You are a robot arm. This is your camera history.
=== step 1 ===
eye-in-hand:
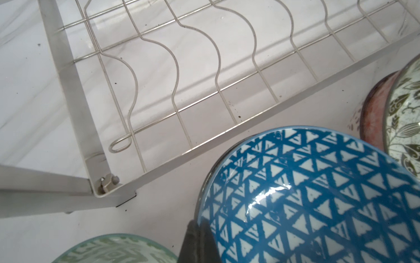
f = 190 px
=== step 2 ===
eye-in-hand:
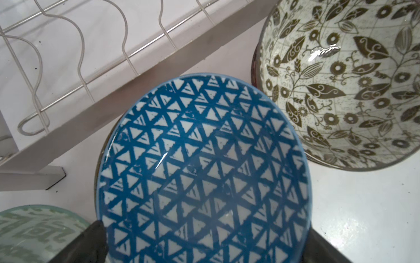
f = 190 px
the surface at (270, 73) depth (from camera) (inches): 6.1
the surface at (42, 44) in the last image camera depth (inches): 7.3
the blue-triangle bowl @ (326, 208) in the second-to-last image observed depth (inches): 4.9
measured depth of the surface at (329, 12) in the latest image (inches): 5.8
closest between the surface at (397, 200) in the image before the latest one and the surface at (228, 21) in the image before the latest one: surface at (397, 200) in the image before the latest one
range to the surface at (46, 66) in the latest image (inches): 7.2
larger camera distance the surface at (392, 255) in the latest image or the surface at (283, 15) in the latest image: surface at (392, 255) in the latest image
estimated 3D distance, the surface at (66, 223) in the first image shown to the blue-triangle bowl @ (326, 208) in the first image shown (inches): 8.2
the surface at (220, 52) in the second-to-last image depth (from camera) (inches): 8.0
